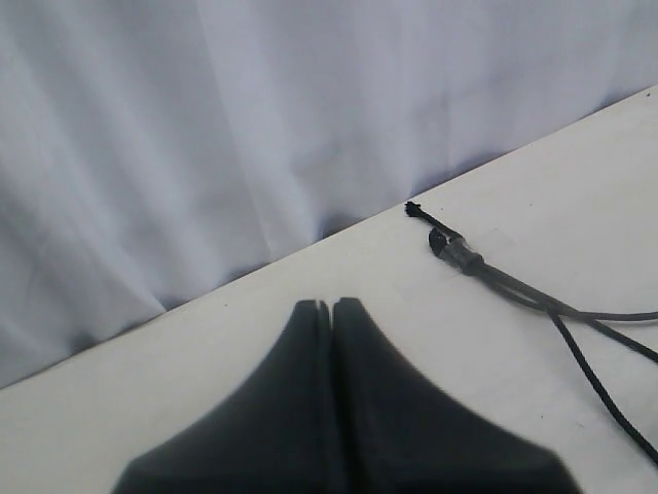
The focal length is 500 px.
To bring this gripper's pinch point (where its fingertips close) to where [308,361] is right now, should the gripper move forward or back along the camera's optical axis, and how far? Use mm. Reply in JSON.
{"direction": "back", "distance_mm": 33}

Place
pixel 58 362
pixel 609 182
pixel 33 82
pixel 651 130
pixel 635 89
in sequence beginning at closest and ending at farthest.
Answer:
pixel 33 82
pixel 58 362
pixel 609 182
pixel 651 130
pixel 635 89

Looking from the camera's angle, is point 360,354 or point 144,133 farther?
point 144,133

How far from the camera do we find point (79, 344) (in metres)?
0.544

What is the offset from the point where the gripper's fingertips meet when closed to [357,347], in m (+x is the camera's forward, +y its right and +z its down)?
(-0.027, 0.004, -0.009)

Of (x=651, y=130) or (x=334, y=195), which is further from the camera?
(x=651, y=130)

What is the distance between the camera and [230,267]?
58.1 cm

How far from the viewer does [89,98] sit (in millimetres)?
408

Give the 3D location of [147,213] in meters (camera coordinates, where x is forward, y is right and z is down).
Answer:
(0.492, -0.174, -0.010)

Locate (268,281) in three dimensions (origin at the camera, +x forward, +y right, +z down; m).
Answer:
(0.577, -0.067, 0.066)

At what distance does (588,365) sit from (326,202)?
310mm

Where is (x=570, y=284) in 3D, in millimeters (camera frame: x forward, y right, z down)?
(503, 239, 60)

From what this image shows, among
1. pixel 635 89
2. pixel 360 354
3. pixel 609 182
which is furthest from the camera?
pixel 635 89

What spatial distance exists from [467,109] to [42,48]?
440 mm

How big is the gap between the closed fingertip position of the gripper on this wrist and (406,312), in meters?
0.406

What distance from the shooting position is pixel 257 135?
19.43 inches

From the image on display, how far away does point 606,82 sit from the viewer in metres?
0.688

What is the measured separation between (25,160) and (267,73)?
0.688 feet

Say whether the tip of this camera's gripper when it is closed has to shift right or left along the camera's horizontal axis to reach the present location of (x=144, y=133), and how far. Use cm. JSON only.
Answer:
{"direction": "left", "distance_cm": 16.1}

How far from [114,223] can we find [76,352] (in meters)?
0.169

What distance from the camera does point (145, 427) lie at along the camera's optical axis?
18.55 inches

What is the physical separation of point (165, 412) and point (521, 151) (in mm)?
528

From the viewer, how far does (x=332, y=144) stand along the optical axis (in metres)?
0.543

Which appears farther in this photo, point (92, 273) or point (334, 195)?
point (334, 195)

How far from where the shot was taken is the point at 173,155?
467 millimetres

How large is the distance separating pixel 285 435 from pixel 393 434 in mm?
13

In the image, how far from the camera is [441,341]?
1.581 ft
